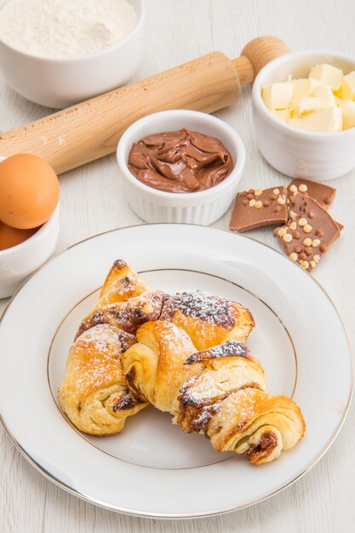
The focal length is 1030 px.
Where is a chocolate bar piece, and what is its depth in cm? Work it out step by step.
Pixel: (307, 232)
Edges: (306, 269), (307, 197)
Apparent size = sqrt((307 - 306)^2 + (269 - 197)^2) = 72 px
Actual size ≈ 5.1 cm
Depth = focal length * actual size / apparent size = 1030 * 5.1 / 72 = 73.0 cm
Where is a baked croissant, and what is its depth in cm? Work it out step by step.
Pixel: (212, 392)
Edges: (130, 346), (297, 442)
Apparent size = sqrt((297 - 130)^2 + (442 - 346)^2) = 193 px
Actual size ≈ 10.8 cm
Depth = focal length * actual size / apparent size = 1030 * 10.8 / 193 = 57.6 cm
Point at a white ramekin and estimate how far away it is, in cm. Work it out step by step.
Pixel: (183, 201)
Edges: (180, 221), (181, 109)
Apparent size = sqrt((181 - 180)^2 + (221 - 109)^2) = 112 px
Actual size ≈ 7.9 cm
Depth = focal length * actual size / apparent size = 1030 * 7.9 / 112 = 72.7 cm
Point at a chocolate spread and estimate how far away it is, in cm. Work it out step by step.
Pixel: (180, 161)
Edges: (128, 159), (233, 163)
Apparent size = sqrt((233 - 128)^2 + (163 - 159)^2) = 105 px
Actual size ≈ 7.5 cm
Depth = focal length * actual size / apparent size = 1030 * 7.5 / 105 = 73.6 cm
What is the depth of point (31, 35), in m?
0.768
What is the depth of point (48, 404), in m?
0.613
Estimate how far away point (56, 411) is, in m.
0.610
